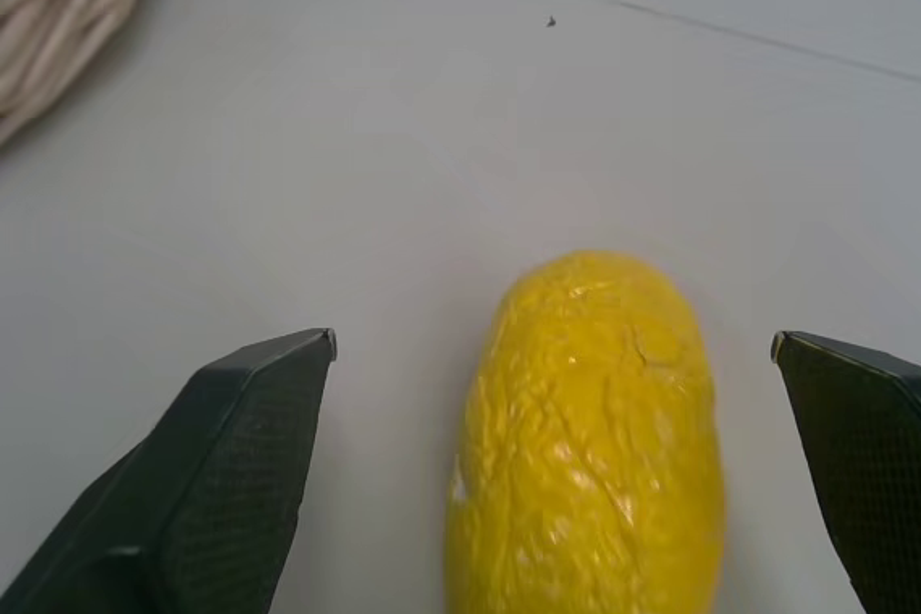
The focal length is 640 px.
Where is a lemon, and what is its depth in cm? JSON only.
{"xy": [588, 461], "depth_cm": 8.8}
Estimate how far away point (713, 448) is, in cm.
10.0
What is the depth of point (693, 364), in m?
0.10
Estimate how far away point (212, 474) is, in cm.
6.1
